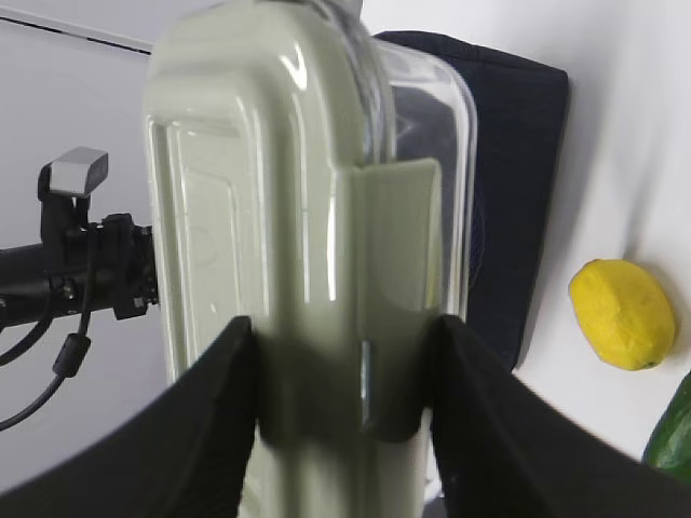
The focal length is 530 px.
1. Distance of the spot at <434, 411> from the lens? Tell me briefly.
The depth of the spot at <434, 411> is 11.0 cm.
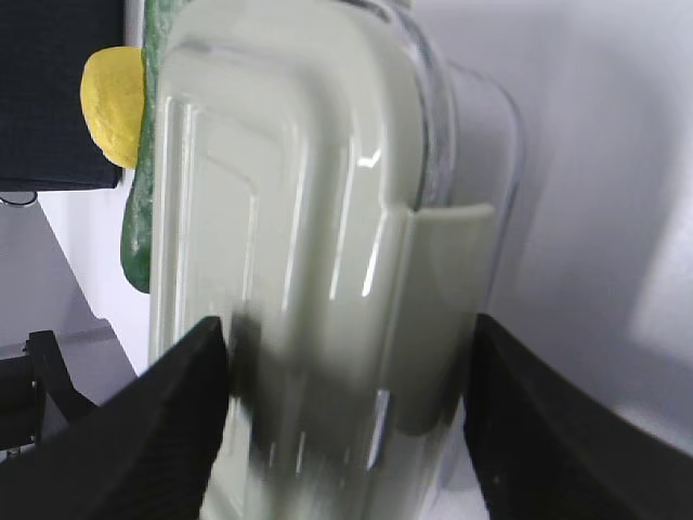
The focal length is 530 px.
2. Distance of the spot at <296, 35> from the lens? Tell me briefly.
The depth of the spot at <296, 35> is 9.0 cm.
